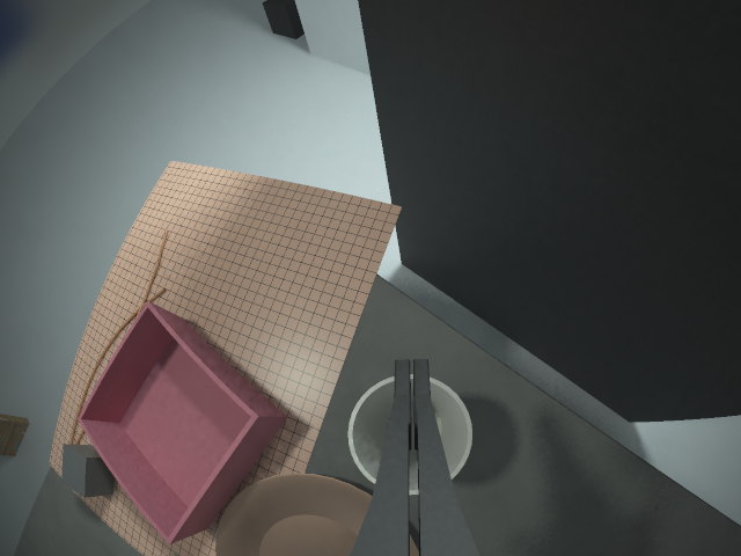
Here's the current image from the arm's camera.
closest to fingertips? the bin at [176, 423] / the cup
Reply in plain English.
It's the cup that's closer.

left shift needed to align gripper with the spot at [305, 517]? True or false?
true

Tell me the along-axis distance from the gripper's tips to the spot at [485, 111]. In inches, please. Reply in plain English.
Something like 15.1in.

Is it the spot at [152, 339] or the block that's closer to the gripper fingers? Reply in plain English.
My pick is the spot at [152, 339].

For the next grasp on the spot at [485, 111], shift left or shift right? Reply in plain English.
Right!

